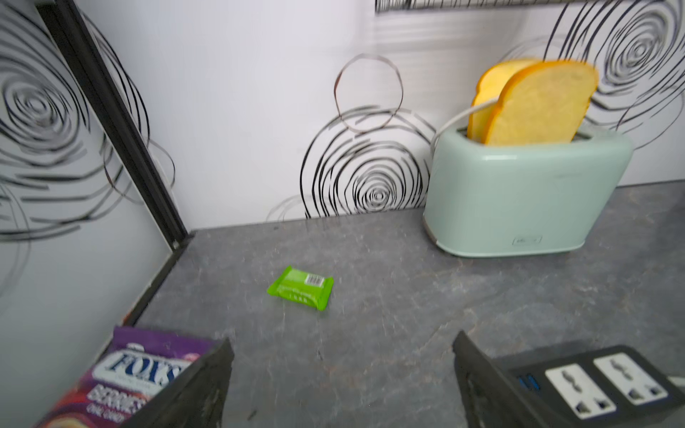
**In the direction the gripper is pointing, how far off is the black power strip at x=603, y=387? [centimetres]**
approximately 5.7 centimetres

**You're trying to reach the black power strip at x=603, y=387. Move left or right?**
right

